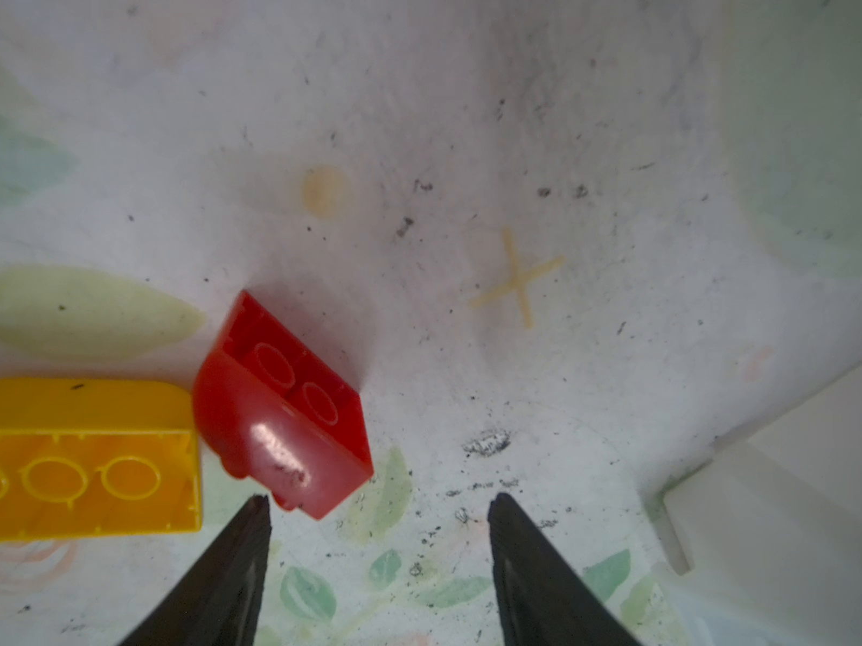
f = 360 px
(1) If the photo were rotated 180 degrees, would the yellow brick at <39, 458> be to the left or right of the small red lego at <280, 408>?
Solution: right
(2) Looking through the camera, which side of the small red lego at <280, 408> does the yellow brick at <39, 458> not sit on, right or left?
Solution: right
